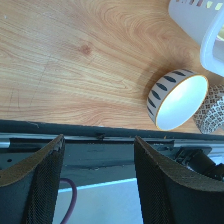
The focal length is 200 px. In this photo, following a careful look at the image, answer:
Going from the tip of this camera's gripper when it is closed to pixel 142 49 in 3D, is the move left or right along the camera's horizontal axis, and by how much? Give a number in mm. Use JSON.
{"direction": "right", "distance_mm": 54}

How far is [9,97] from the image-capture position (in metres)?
0.234

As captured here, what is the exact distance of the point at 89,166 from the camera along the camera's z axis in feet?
1.310

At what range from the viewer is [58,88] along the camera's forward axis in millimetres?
262

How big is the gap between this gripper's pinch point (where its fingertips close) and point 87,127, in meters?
0.201

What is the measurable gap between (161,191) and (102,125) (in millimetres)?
274

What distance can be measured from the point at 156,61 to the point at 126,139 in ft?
0.600

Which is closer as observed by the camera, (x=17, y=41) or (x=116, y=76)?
(x=17, y=41)

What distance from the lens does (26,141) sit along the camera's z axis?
28.8cm

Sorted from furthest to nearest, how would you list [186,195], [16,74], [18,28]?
[16,74]
[18,28]
[186,195]

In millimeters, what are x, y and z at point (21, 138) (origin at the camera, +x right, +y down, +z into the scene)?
(-132, 38, 287)

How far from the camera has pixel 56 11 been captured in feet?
0.679

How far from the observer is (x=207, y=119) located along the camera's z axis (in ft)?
1.398

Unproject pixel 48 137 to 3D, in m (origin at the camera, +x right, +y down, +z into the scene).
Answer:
(-0.101, 0.041, 0.315)

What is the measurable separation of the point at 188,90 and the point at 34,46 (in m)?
0.258

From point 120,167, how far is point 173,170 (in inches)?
15.44

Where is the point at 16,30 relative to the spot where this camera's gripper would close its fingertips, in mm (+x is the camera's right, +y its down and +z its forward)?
(-86, -102, 48)

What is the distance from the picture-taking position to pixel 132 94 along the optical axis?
0.346 meters

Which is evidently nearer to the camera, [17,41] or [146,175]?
[146,175]

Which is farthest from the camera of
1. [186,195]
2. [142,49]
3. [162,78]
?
[162,78]

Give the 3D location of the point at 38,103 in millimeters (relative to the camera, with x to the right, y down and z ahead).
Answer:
(-96, -11, 259)

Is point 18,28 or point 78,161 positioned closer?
point 18,28

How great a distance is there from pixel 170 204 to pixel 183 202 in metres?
0.012

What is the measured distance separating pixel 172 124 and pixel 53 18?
0.862 feet

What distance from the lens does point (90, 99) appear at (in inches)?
11.89

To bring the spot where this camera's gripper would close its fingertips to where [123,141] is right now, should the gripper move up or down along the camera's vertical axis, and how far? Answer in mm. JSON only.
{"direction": "down", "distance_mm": 42}

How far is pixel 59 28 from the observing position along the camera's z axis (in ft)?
0.715
